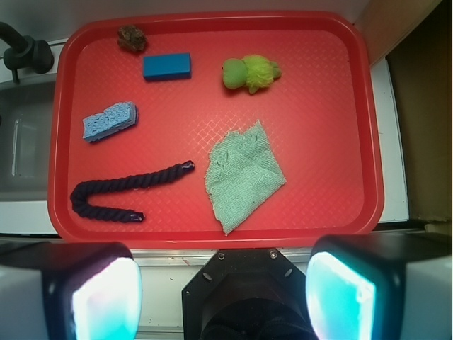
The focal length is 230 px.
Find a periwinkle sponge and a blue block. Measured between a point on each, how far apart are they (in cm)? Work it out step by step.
Periwinkle sponge: pixel (110, 122), depth ≈ 28.2 cm
Blue block: pixel (166, 66), depth ≈ 29.2 cm
Difference in the image plane ≈ 9.8 cm
Depth difference = 29.2 - 28.2 = 1.0 cm
Distance = √(difference in the image plane² + depth difference²) = √(9.8² + 1.0²) = 9.9 cm
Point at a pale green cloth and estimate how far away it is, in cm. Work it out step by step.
Location: (241, 173)
Opposite edges: (224, 138), (255, 209)
Apparent span = √((255 - 224)² + (209 - 138)²) = 77 px
Real span ≈ 9.4 cm
Distance = focal length · real span / apparent span = 230 · 9.4 / 77 = 28.1 cm
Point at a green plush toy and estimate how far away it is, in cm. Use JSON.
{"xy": [249, 73], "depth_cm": 27.3}
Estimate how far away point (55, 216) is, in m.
0.281
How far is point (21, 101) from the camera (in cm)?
32.0
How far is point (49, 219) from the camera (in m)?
0.302
